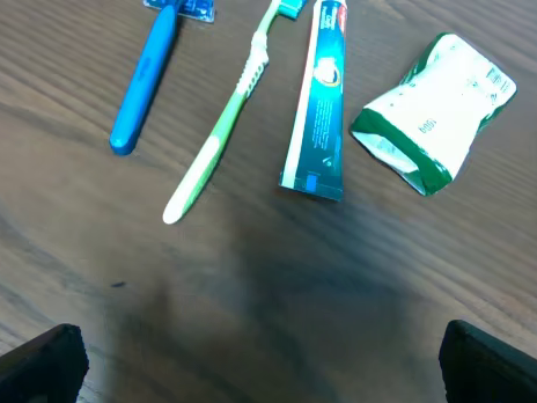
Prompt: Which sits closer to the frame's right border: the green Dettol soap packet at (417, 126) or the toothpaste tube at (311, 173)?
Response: the green Dettol soap packet

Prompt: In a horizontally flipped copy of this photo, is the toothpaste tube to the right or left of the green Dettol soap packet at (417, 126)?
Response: right

